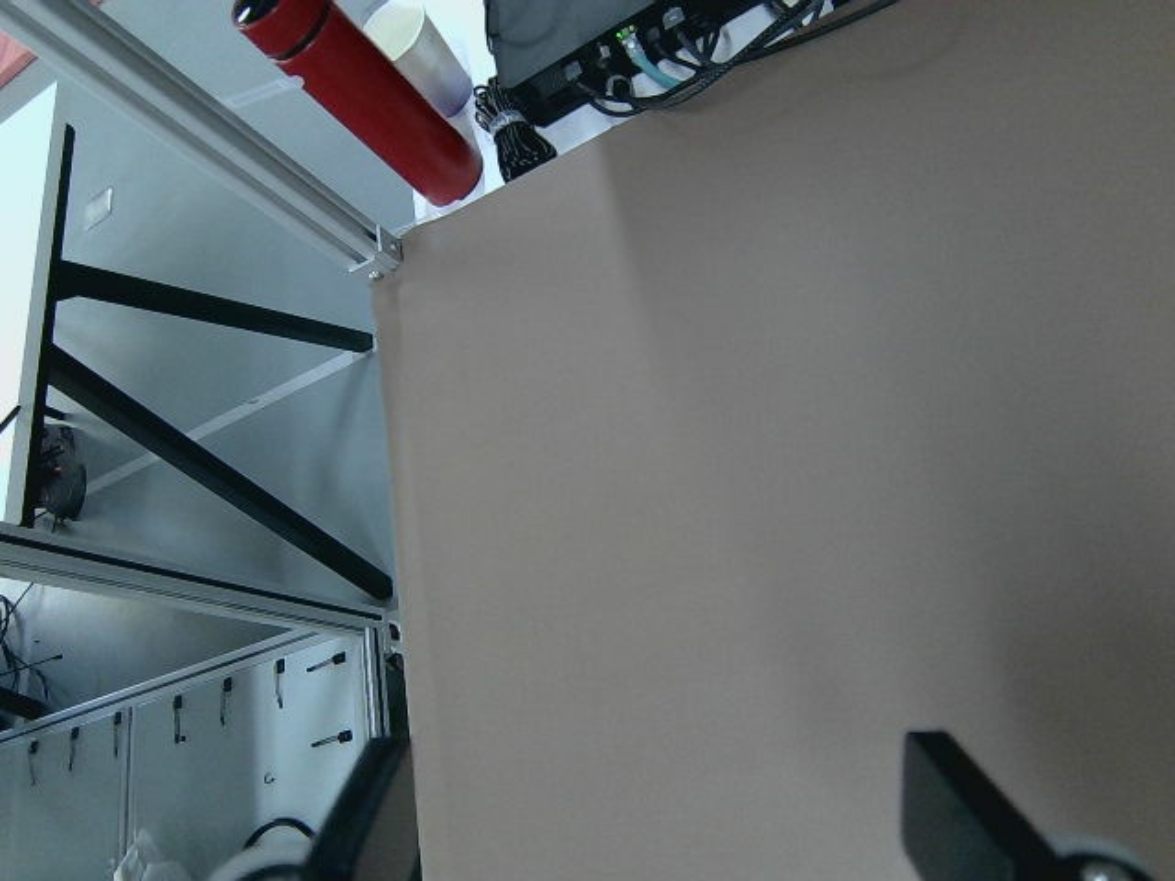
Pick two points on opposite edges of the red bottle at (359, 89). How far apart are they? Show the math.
Real size ≈ 5.7 cm
Edges: (335, 116), (386, 60)
Apparent size = sqrt((386 - 335)^2 + (116 - 60)^2) = 76 px
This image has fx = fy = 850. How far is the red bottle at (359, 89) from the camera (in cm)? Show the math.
Distance = focal length * real size / apparent size = 850 * 5.7 / 76 = 63.8 cm
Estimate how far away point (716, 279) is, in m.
0.544
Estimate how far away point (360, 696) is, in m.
1.520
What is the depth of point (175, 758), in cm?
167.7
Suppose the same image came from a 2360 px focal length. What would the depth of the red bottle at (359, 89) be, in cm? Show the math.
Distance = focal length * real size / apparent size = 2360 * 5.7 / 76 = 177.0 cm
